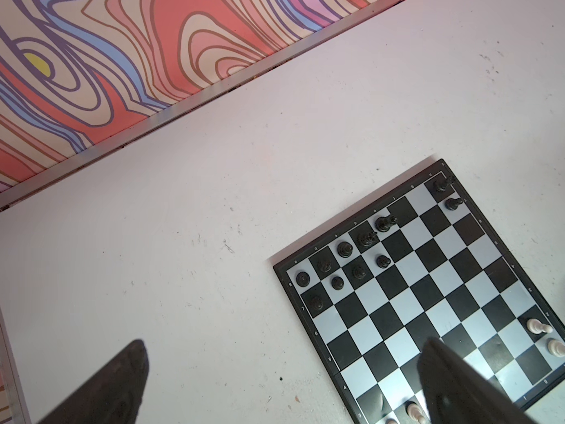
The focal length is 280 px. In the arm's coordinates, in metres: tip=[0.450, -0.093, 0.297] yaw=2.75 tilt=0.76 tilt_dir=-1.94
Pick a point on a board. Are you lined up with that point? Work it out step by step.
Board: at (438, 265)
Spot straight below the gripper: (283, 307)
Offset right in the picture ~ 0.203 m
Offset up in the picture ~ 0.047 m
Picture right, in the arm's axes = (cos(yaw), sin(yaw)) = (cos(2.75), sin(2.75)) = (-0.924, 0.382)
Picture up, in the arm's axes = (-sin(yaw), cos(yaw)) = (-0.382, -0.924)
Move = offset right * picture right + offset up * picture up = 0.203 * (-0.924, 0.382) + 0.047 * (-0.382, -0.924) = (-0.206, 0.034) m
Goal = tip + move = (0.450, -0.093) + (-0.206, 0.034) = (0.244, -0.059) m
Distance to move = sqrt((-0.206)**2 + 0.034**2) = 0.209 m
Lined up (within 0.02 m)? 0.209 >= 0.02, so no
